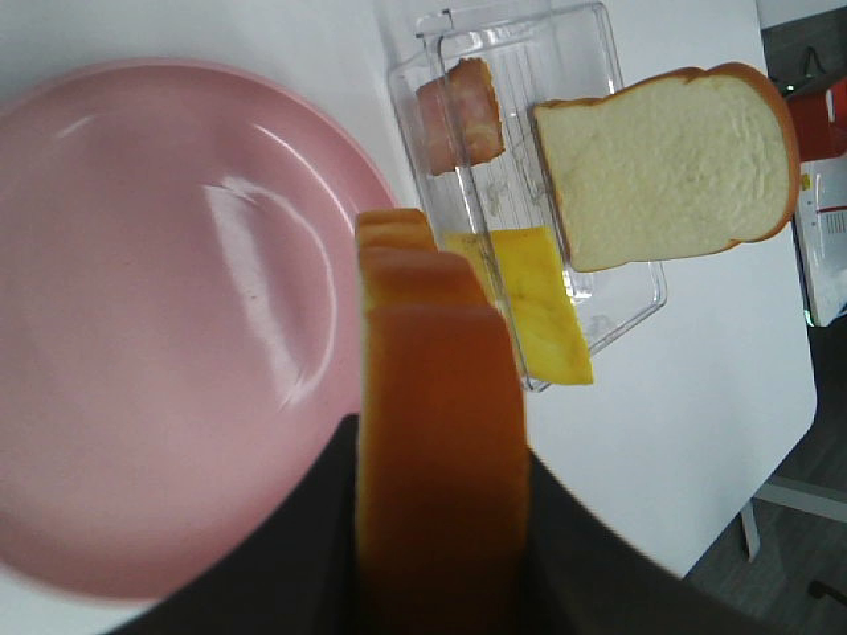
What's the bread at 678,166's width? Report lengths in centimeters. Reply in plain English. Around 13.1 cm, I'd say.
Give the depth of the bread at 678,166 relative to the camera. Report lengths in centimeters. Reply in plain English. The depth is 36.1 cm.
